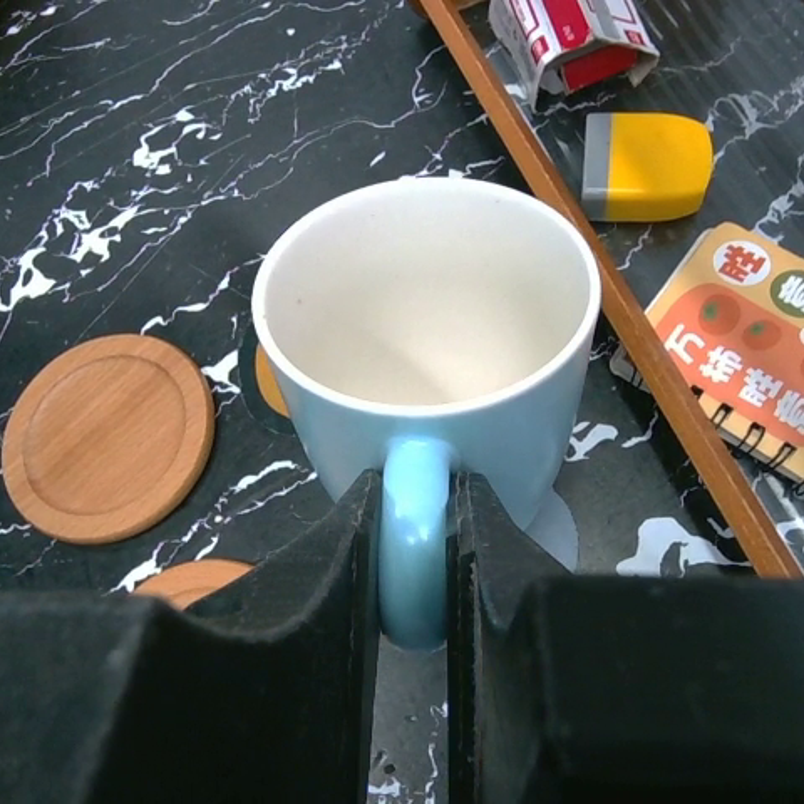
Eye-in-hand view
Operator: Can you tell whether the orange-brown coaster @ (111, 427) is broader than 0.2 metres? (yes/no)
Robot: No
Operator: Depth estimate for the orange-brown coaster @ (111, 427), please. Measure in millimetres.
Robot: 271 millimetres
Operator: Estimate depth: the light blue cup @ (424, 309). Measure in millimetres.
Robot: 196 millimetres
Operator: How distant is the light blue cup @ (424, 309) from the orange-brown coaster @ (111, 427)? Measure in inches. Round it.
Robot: 6 inches
